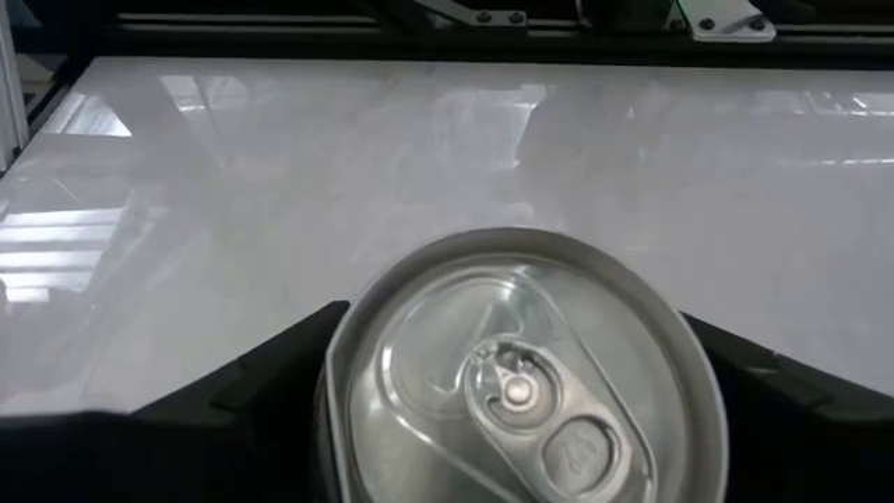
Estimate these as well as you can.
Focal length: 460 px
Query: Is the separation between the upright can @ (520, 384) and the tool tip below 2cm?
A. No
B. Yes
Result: A
